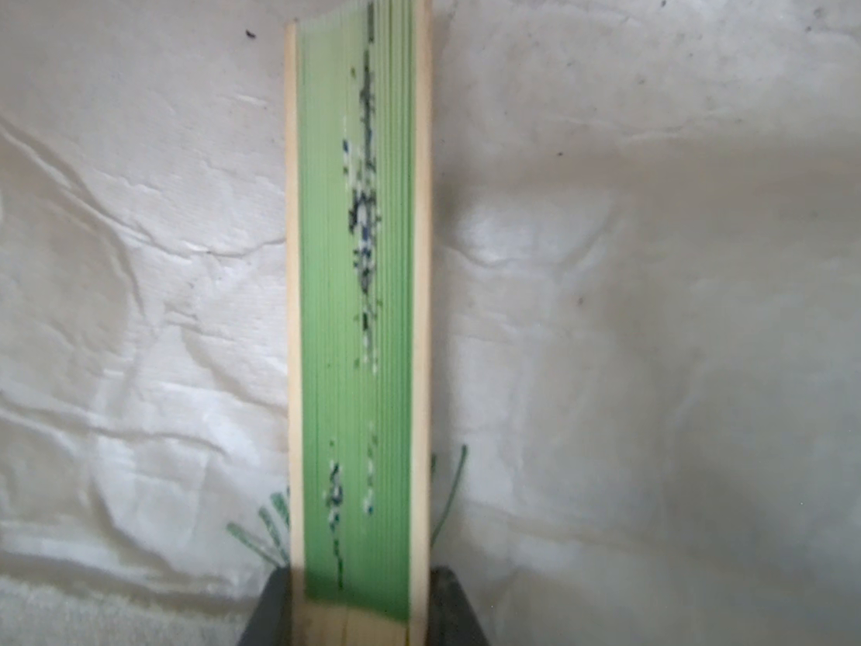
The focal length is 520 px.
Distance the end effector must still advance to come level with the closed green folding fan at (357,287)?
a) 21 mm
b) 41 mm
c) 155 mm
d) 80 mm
a)
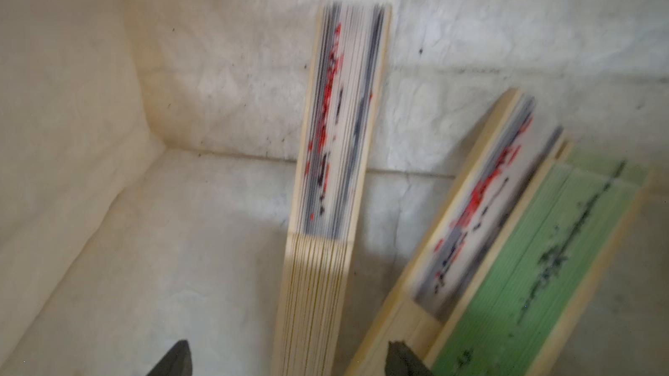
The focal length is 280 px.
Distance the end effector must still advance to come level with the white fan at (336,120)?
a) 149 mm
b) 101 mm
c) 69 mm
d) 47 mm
c)
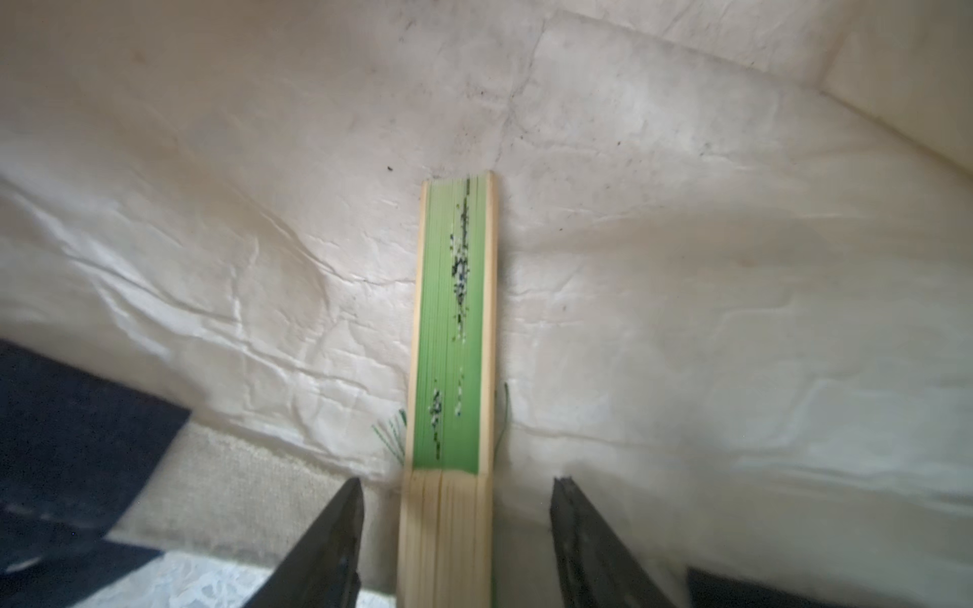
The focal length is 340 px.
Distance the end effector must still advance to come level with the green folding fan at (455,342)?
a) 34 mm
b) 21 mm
a)
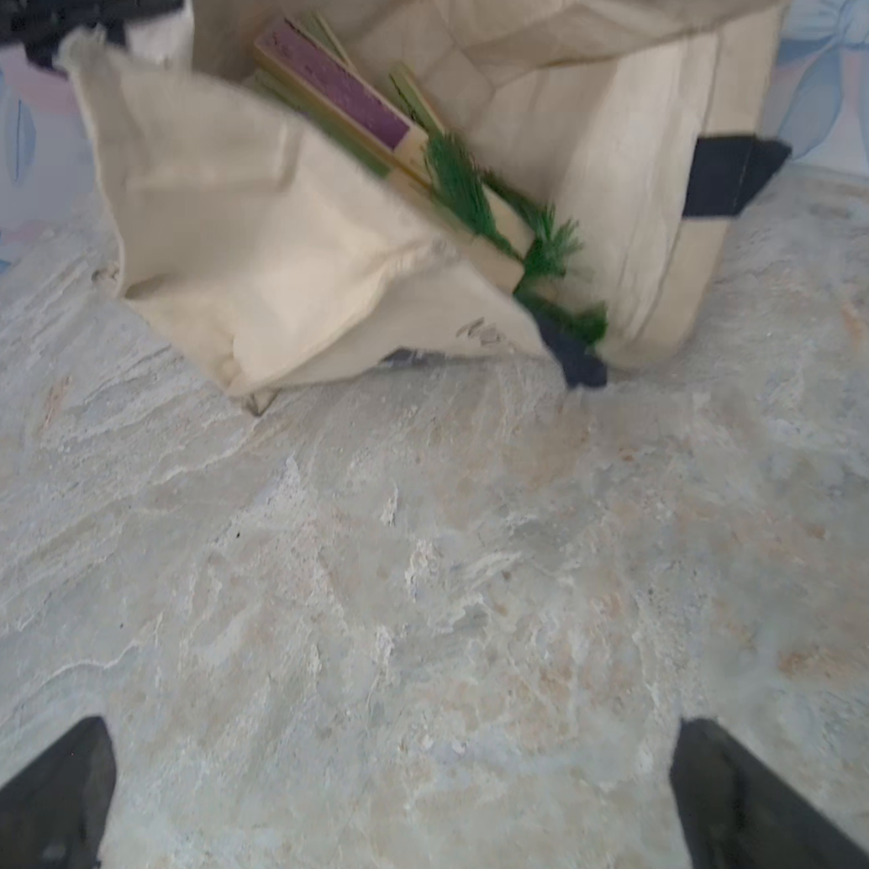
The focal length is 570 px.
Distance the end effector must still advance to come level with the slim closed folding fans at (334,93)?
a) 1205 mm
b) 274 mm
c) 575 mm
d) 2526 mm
b)
